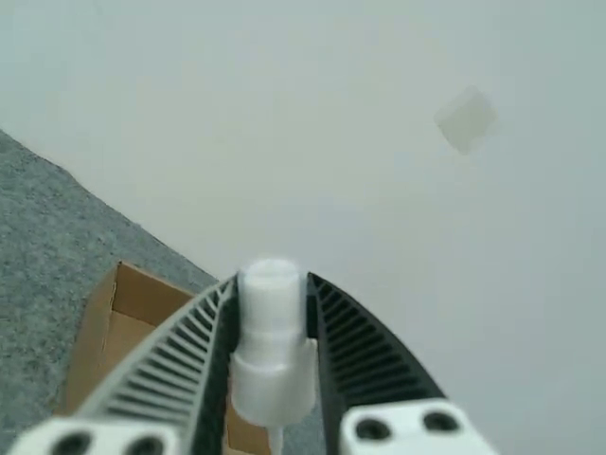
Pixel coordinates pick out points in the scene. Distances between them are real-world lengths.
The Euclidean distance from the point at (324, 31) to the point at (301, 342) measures 0.461 m.
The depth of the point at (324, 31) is 0.504 m.
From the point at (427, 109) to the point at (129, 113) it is 0.386 m.
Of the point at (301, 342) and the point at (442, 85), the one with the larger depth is the point at (442, 85).
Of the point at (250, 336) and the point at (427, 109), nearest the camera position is the point at (250, 336).
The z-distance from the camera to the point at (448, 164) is 0.591 m.
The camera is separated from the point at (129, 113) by 0.554 m.
